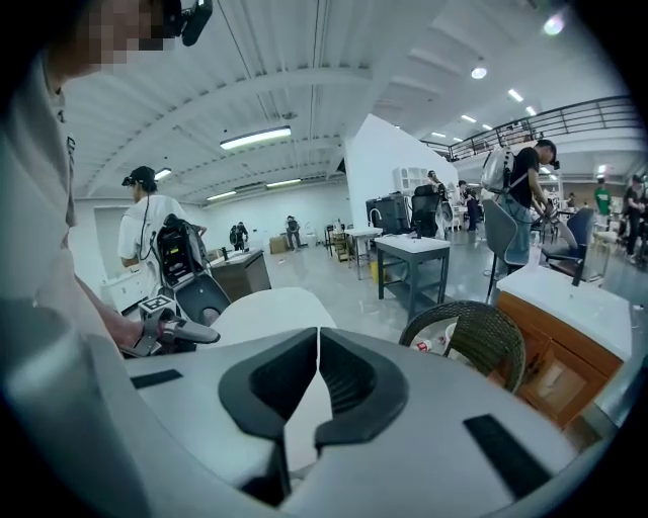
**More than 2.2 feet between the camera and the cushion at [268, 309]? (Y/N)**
N.

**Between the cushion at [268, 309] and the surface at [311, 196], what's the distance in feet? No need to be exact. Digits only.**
17

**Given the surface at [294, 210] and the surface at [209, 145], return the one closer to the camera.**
surface at [209, 145]

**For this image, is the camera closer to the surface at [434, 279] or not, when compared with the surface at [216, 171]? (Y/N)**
Y.

